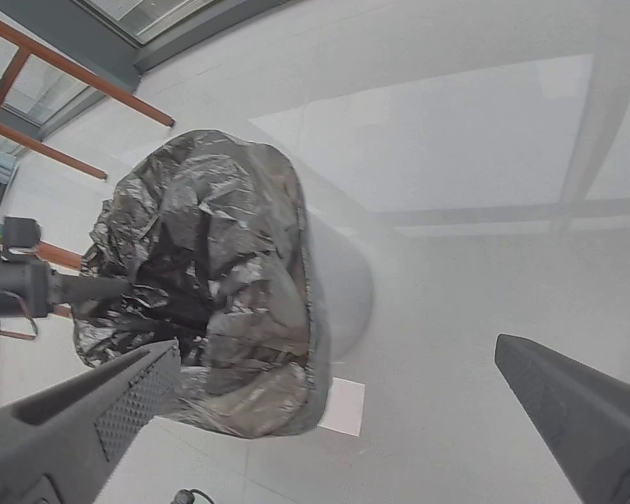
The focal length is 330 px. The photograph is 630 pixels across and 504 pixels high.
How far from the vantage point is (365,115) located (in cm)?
45.2

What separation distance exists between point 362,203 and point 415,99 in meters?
0.163

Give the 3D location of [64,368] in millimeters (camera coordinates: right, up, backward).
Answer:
(-726, -367, -850)

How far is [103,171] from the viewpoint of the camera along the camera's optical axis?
0.893m

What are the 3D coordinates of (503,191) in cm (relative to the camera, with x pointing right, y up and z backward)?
(21.2, 6.2, -33.7)

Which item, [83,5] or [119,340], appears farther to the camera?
[83,5]

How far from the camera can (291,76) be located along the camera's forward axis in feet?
1.833

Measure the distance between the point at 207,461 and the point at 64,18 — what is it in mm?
1207

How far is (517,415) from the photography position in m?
0.296

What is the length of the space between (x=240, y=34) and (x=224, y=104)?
0.749 feet

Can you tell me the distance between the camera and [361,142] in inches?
17.62

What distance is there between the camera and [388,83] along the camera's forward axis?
441mm

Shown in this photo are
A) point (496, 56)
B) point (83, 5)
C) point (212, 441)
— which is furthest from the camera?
point (83, 5)

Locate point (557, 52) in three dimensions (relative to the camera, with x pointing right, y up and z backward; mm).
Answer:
(307, 237, -307)

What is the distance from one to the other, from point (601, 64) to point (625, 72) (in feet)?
0.105

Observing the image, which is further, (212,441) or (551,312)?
(212,441)

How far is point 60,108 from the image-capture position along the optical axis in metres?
1.453

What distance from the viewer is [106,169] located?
0.922 metres

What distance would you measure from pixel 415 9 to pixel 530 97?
260mm

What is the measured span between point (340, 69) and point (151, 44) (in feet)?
2.659

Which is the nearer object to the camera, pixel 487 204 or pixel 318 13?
pixel 487 204

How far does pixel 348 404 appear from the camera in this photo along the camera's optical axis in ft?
1.295

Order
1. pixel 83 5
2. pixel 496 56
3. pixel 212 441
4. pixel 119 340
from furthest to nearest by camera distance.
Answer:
1. pixel 83 5
2. pixel 212 441
3. pixel 496 56
4. pixel 119 340
